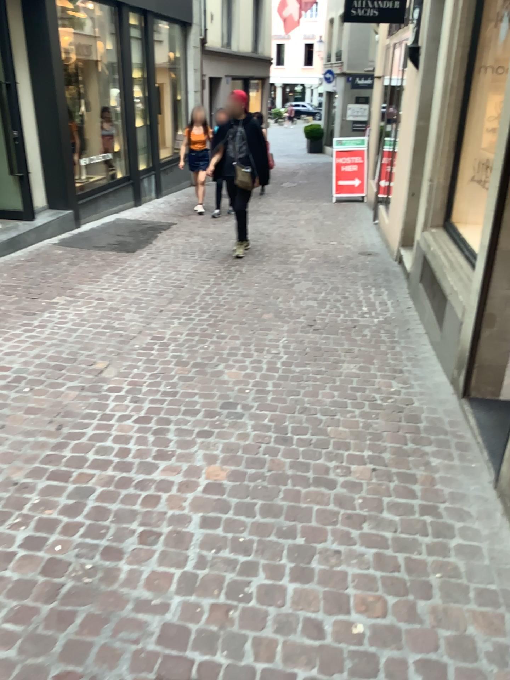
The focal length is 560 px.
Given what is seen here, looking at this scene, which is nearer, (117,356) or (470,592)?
(470,592)

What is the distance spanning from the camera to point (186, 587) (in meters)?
1.88

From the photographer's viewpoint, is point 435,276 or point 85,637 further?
point 435,276

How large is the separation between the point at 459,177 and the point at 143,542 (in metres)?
3.84

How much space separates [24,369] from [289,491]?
1992mm

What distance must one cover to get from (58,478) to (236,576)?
0.97 metres

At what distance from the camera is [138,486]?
240 cm

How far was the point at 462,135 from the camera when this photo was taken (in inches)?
176

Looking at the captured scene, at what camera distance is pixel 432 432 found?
9.18 ft

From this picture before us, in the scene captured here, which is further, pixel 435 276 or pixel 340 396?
pixel 435 276

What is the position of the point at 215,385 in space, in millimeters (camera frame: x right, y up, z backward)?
(-230, -312, -3332)

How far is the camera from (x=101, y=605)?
181 cm

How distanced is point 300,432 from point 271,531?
29.3 inches

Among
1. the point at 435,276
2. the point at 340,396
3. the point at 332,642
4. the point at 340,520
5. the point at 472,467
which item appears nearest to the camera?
the point at 332,642

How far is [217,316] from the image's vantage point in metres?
4.50

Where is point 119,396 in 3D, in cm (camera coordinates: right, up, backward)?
(-76, -36, -319)

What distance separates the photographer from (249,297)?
4.96 metres

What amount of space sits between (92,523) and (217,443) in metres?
0.74

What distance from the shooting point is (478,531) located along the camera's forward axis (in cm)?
212

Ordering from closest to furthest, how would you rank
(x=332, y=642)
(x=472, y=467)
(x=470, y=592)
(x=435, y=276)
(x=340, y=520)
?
(x=332, y=642) → (x=470, y=592) → (x=340, y=520) → (x=472, y=467) → (x=435, y=276)

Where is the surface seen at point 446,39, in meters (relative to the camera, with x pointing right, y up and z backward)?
(1.42, 2.17, -4.16)

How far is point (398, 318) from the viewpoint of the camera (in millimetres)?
4441

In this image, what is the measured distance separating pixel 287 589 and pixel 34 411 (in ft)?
5.81
